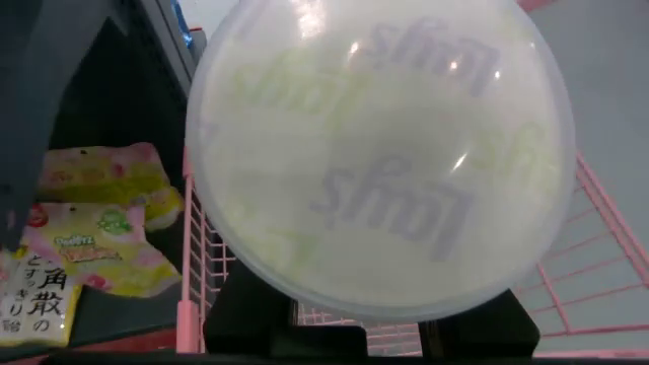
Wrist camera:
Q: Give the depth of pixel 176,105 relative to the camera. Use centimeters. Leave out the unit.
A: 48.8
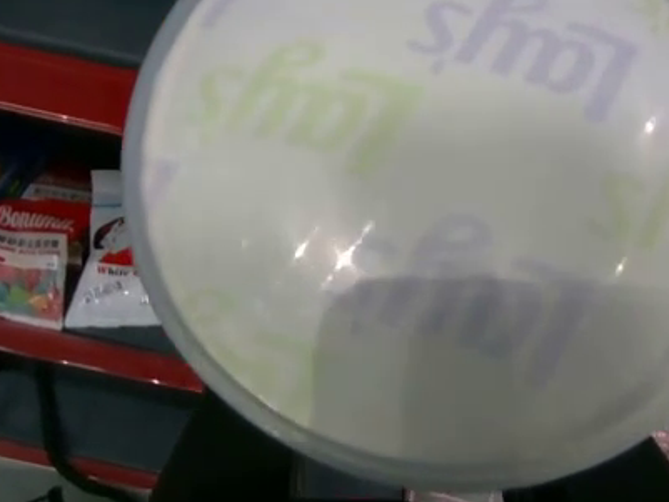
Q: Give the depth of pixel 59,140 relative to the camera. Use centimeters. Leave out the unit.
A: 82.1
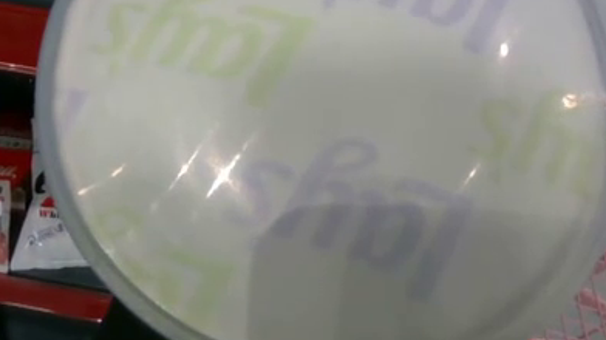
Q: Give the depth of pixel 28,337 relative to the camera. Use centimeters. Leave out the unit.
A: 93.2
